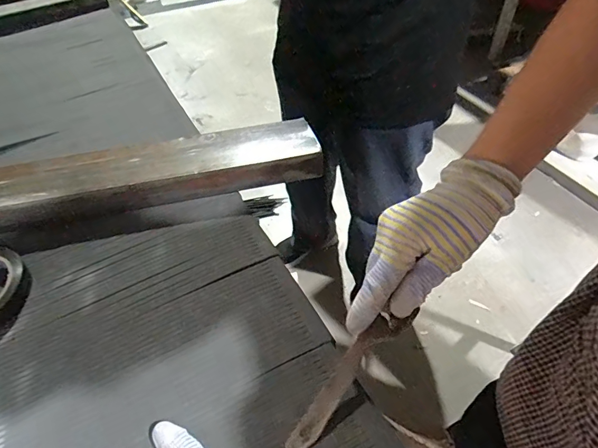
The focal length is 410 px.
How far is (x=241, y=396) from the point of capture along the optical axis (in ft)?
1.094

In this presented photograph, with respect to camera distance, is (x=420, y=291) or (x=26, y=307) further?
(x=26, y=307)

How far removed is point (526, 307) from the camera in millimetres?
1670

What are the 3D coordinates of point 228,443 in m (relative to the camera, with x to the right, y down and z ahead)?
(-0.054, 0.168, 0.310)

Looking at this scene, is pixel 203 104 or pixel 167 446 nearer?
pixel 167 446

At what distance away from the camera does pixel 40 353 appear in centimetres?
36.2

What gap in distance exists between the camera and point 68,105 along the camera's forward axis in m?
0.642

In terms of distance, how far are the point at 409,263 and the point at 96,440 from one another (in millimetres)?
282

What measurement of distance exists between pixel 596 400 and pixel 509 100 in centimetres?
27.2

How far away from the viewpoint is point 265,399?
0.332 meters

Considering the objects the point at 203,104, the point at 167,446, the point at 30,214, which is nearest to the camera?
the point at 167,446

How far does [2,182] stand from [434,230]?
475 millimetres

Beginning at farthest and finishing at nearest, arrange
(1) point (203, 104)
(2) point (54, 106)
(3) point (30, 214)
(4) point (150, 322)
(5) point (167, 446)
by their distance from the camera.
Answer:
(1) point (203, 104), (2) point (54, 106), (3) point (30, 214), (4) point (150, 322), (5) point (167, 446)

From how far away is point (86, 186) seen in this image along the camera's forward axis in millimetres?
452

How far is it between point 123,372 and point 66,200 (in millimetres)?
217

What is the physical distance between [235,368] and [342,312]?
3.699 ft

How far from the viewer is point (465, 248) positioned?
1.095 feet

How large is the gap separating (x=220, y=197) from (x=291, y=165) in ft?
0.305

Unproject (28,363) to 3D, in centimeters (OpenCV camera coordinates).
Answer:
(-24.4, 12.7, 35.6)

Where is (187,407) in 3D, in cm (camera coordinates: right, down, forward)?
(-9.1, 14.9, 32.7)

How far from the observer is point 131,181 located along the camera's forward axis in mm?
458

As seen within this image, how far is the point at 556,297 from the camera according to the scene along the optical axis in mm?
1656
